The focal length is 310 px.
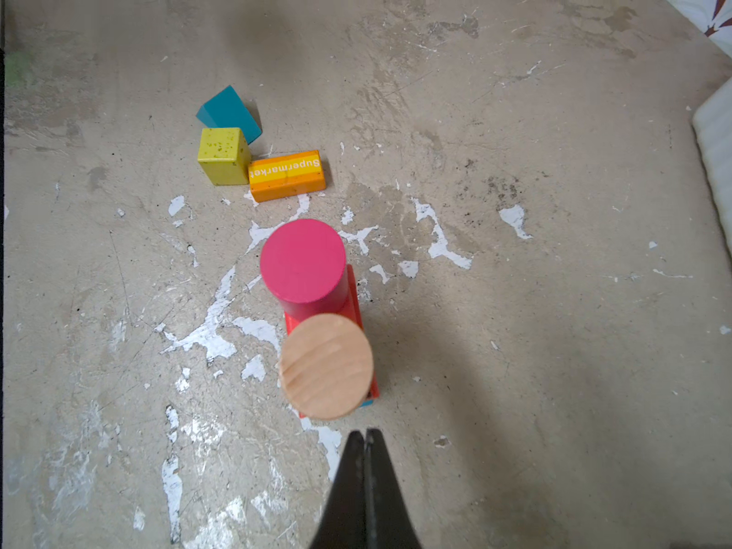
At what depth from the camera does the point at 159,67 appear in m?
0.30

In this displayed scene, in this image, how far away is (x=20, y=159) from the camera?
10.07 inches

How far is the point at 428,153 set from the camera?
27.4 cm

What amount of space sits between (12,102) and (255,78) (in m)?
0.22

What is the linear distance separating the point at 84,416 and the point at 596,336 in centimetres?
34.7

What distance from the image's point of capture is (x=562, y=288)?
0.23 m

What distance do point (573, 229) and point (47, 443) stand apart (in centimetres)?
39.2

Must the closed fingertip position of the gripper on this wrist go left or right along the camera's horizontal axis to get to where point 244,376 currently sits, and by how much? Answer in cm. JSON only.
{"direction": "left", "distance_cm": 7.9}

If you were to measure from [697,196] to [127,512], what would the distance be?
474mm

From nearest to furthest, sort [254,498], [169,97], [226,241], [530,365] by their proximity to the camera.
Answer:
[254,498]
[530,365]
[226,241]
[169,97]

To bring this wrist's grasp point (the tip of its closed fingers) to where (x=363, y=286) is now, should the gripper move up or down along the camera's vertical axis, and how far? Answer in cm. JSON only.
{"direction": "up", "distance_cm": 4.2}

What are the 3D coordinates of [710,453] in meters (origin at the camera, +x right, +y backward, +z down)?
(0.221, -0.200, 0.107)

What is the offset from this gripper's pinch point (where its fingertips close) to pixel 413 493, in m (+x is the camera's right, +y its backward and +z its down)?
(0.031, -0.092, 0.073)

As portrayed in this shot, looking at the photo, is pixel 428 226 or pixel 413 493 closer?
pixel 413 493

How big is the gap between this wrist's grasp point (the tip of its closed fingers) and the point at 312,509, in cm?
12.1

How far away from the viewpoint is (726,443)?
0.665 ft

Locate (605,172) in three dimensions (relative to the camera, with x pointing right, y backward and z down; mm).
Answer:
(211, -274, -85)

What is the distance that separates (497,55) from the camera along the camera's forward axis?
1.052 feet

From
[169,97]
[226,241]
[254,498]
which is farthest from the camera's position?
[169,97]

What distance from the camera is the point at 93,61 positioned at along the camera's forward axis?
0.974ft

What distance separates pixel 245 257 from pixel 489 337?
0.615 feet

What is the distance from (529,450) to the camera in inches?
7.74

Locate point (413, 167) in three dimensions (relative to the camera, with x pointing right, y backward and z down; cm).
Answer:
(4.1, -26.8, -8.7)

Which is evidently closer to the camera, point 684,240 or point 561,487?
point 561,487

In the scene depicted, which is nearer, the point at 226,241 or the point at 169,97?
the point at 226,241

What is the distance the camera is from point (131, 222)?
0.24m

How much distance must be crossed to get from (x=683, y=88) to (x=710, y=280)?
20.3 cm
